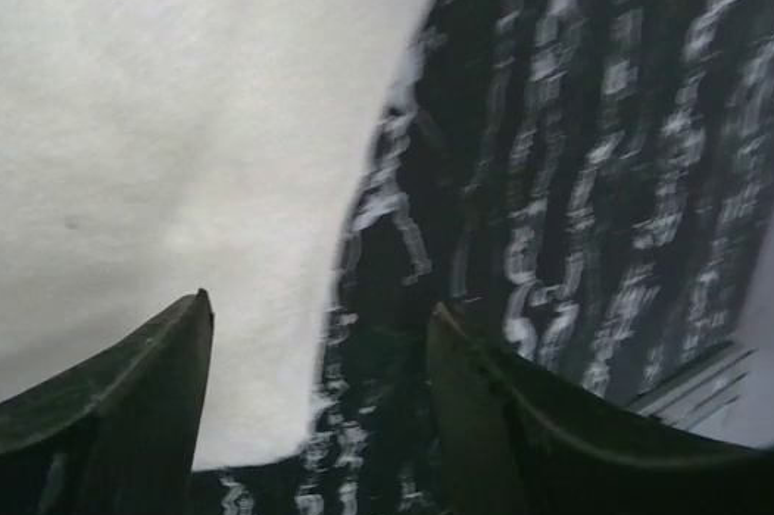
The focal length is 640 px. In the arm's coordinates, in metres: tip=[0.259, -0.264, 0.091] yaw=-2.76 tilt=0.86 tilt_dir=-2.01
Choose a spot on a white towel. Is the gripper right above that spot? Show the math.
White towel: at (77, 75)
Going straight down, the gripper lands at: (214, 260)
Gap right in the picture ≈ -0.033 m
Gap up in the picture ≈ 0.054 m
Picture right, in the arm's axes = (cos(yaw), sin(yaw)) = (cos(-2.76), sin(-2.76)) = (-0.928, -0.372)
Picture up, in the arm's axes = (-sin(yaw), cos(yaw)) = (0.372, -0.928)
Move = gap right × picture right + gap up × picture up = -0.033 × (-0.928, -0.372) + 0.054 × (0.372, -0.928) = (0.051, -0.038) m
Goal = tip + move = (0.259, -0.264) + (0.051, -0.038) = (0.310, -0.302) m
Length of the move = √(0.051² + (-0.038)²) = 0.064 m
Lined up (within 0.02 m)? 0.064 ≥ 0.02, so no
